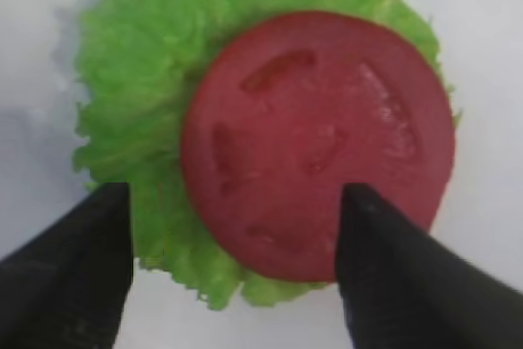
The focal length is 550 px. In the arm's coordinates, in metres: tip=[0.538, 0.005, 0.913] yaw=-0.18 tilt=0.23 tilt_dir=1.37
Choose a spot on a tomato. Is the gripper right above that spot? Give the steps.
Tomato: pixel (316, 140)
Where the gripper would land: (235, 175)
Offset right in the picture ≈ 0.024 m
Offset up in the picture ≈ 0.010 m
Picture right, in the arm's axes = (cos(yaw), sin(yaw)) = (cos(-0.18), sin(-0.18)) = (0.984, -0.179)
Picture up, in the arm's axes = (-sin(yaw), cos(yaw)) = (0.179, 0.984)
Move = offset right · picture right + offset up · picture up = 0.024 · (0.984, -0.179) + 0.010 · (0.179, 0.984) = (0.025, 0.006) m
New position = tip + move = (0.538, 0.005) + (0.025, 0.006) = (0.563, 0.011) m
Distance to move = √(0.025² + 0.006²) = 0.026 m
Lined up (within 0.02 m)? 0.026 ≥ 0.02, so no
